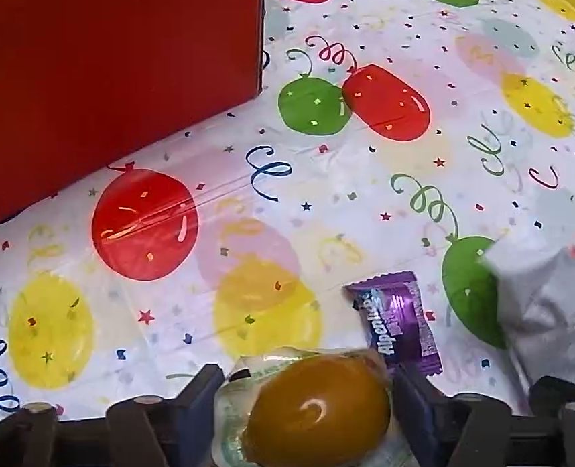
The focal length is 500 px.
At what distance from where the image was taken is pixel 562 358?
0.485 feet

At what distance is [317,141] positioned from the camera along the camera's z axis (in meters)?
0.224

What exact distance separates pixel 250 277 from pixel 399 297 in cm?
5.6

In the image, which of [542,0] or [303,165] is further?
[542,0]

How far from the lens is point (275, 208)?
0.671 ft

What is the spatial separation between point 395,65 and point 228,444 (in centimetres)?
20.6

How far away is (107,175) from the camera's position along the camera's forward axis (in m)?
0.208

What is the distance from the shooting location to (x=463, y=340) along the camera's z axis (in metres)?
0.180

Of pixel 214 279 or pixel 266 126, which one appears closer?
pixel 214 279

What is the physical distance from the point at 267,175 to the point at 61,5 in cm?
11.1

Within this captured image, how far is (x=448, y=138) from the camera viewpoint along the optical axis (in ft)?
0.755

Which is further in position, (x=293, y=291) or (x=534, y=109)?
(x=534, y=109)

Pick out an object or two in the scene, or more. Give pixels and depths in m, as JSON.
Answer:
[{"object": "jelly cup", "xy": [317, 428], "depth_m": 0.121}]

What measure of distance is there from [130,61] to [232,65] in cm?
5.1

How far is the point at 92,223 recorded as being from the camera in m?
0.196

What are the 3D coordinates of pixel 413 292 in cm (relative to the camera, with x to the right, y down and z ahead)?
(4.7, 2.2, 18.5)

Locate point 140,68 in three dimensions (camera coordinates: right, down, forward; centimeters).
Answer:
(-5.5, -6.2, 17.5)

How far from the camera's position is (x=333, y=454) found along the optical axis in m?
0.122
